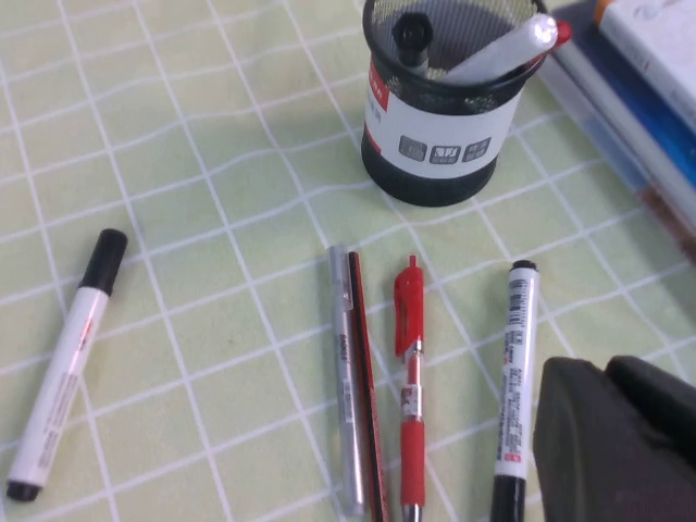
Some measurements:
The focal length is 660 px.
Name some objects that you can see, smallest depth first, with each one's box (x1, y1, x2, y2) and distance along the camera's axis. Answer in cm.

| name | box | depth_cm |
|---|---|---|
| white and black marker | [440, 14, 559, 86] | 26.3 |
| red pen | [526, 21, 572, 67] | 26.9 |
| white and black marker | [391, 13, 433, 76] | 28.5 |
| white and black marker | [7, 229, 127, 502] | 30.3 |
| white and black marker | [489, 260, 539, 522] | 30.4 |
| black mesh pen holder | [361, 0, 546, 207] | 33.8 |
| red pen | [394, 256, 425, 522] | 35.1 |
| silver pen | [328, 246, 365, 517] | 35.6 |
| book | [594, 0, 696, 133] | 37.0 |

